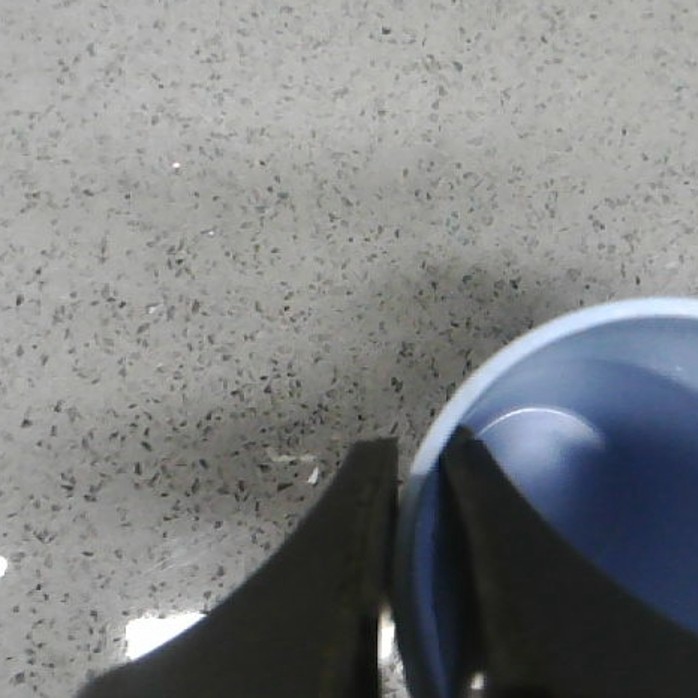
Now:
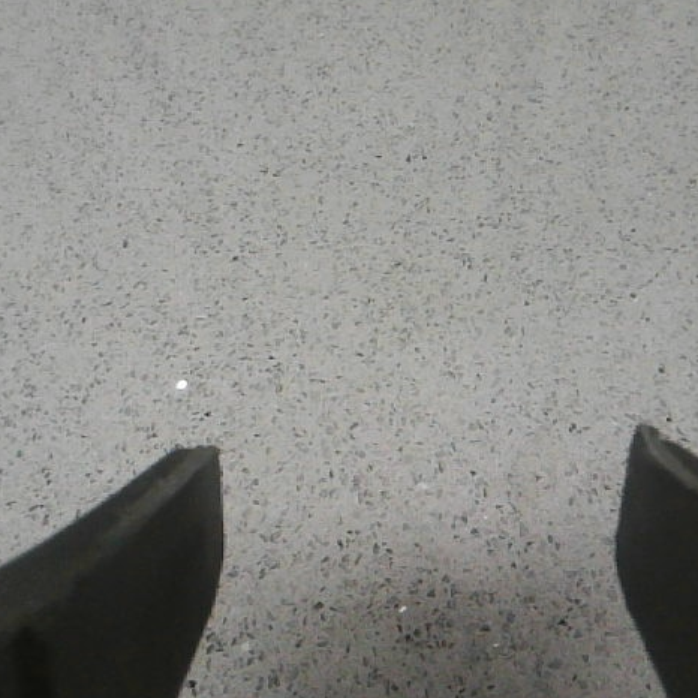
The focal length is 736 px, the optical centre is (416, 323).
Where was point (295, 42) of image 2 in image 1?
[130, 182]
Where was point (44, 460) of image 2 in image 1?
out of view
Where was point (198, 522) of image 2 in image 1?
on the gripper
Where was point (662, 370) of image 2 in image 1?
out of view
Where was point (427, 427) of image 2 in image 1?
out of view
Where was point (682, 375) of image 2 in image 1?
out of view
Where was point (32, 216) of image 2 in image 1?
out of view
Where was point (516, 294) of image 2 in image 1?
out of view
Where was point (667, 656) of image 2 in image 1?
on the gripper
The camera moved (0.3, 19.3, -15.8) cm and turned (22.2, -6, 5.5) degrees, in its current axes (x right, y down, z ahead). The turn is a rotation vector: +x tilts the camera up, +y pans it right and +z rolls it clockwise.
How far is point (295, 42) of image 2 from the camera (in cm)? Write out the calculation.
Same point in image 1: (130, 182)
Lens distortion: small
With the camera's turn undone = (130, 182) rotated by (-22.2, 6, -5.5) degrees = (216, 495)
Disparity in y = 495 − 42 = 453 px
Pixels from centre = 495 − 323 = 172 px
Depth = (focal length × move down − pixels from centre × move ahead) ÷ disparity = (736 × 19.3 − 172 × (-15.8)) ÷ 453 = (14204.8 − (-2717.6)) ÷ 453 = 16922.4 ÷ 453 = 37.4 cm
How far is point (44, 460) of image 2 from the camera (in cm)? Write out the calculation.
Same point in image 1: out of view, so can't triangulate
Depth ≈ 26.3 cm
